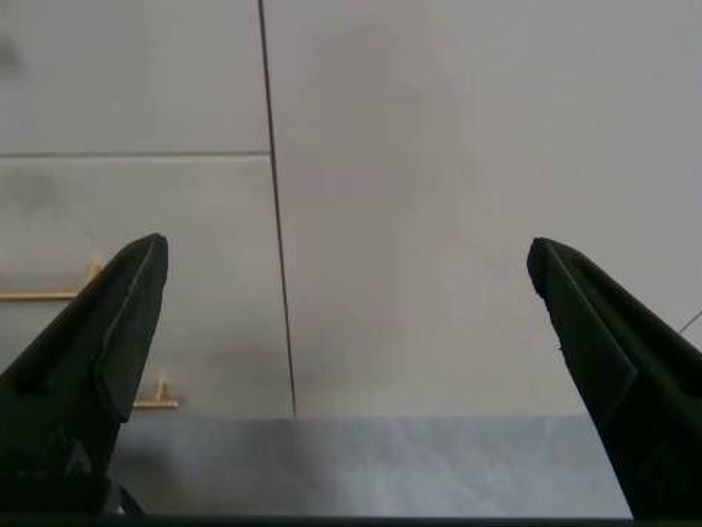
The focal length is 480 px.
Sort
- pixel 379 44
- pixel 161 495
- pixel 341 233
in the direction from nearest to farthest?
pixel 379 44 → pixel 341 233 → pixel 161 495

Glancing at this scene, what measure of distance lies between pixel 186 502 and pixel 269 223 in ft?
1.77

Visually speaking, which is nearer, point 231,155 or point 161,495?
point 231,155

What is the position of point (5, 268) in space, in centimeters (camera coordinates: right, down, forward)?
(-31.0, 0.4, 40.3)

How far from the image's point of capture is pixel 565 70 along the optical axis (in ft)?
1.00

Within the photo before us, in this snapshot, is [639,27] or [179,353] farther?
[179,353]

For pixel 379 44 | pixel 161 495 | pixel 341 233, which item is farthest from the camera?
pixel 161 495

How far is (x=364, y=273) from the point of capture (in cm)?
45.5

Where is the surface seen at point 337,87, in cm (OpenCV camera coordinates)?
(-1.0, -11.1, 30.2)

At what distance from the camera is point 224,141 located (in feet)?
1.06

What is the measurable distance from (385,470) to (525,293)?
402 mm

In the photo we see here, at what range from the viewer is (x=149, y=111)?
0.980ft

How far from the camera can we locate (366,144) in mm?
339

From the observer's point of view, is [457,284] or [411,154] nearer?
[411,154]

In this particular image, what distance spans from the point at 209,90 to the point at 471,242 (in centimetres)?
25.6

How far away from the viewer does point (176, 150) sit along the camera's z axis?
323 millimetres

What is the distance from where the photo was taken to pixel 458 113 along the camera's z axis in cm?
32.4

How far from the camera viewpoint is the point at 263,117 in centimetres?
31.2

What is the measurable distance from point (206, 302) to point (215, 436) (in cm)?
39.7

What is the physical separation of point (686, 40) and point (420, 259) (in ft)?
0.79

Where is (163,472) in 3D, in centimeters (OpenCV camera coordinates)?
(-29.8, 33.0, 73.2)

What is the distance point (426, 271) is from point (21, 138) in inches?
13.56

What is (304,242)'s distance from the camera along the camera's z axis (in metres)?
0.41
